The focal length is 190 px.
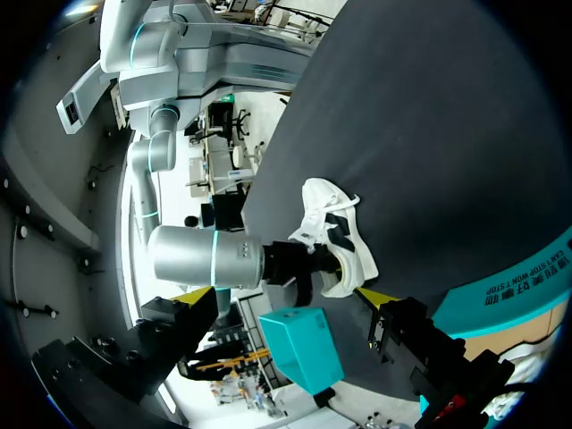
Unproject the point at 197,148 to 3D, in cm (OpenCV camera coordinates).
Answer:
(-204.4, -166.1, 390.8)

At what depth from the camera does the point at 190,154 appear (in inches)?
148.77

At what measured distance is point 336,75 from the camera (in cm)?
35.1

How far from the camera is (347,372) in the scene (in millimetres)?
460

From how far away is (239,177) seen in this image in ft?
10.556

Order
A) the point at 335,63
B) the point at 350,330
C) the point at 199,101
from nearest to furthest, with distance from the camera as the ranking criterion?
1. the point at 335,63
2. the point at 350,330
3. the point at 199,101

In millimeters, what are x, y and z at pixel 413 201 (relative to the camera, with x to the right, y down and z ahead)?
(220, -30, 268)

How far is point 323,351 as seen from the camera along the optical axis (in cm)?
49.5

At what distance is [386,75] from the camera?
0.794 feet

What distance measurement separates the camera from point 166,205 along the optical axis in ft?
10.375

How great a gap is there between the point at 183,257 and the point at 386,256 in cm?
36.4

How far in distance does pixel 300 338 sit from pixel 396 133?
1.908 feet

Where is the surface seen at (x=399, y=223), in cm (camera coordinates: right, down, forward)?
(21.0, 0.9, 29.9)

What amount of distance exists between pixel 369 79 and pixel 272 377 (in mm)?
3892

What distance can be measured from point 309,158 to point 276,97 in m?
2.192

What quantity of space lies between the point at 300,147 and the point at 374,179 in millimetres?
279

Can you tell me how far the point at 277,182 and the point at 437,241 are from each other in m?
0.588

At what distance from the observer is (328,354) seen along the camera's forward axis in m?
0.495

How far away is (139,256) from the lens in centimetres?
258.8

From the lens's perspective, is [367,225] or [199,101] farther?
[199,101]

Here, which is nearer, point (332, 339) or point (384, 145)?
point (384, 145)

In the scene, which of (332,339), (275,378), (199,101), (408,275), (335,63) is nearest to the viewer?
(408,275)
